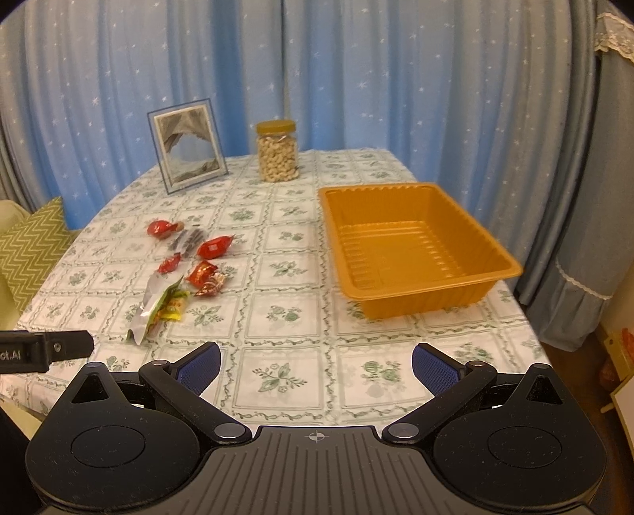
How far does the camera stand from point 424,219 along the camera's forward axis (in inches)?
19.47

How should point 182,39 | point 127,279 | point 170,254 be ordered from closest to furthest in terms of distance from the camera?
1. point 127,279
2. point 170,254
3. point 182,39

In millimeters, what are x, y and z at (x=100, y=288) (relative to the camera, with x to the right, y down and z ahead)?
(-350, 24, 389)

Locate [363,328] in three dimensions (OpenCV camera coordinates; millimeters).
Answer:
(52, 59, 321)

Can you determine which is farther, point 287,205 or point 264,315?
point 287,205

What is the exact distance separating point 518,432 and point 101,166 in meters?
1.291

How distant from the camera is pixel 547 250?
41.76 inches

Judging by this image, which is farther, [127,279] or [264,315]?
[127,279]

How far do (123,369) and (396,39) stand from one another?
1.068 meters

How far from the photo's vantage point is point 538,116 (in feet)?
2.666

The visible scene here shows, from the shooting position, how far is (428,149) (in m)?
0.968

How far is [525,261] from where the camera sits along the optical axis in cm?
117.8

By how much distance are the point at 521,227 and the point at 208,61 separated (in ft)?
4.616

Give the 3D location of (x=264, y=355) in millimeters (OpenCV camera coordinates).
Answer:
(-53, 84, 298)

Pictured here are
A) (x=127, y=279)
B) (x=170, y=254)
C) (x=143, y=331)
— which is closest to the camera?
(x=143, y=331)

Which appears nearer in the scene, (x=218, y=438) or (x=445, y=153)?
(x=218, y=438)

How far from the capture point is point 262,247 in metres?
0.458

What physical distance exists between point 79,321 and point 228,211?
350 mm

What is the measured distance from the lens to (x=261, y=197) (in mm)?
604

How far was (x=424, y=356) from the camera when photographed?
0.114 meters

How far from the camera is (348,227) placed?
49.3 cm

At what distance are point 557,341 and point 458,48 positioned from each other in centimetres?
132.6

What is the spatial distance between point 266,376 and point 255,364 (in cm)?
1.9
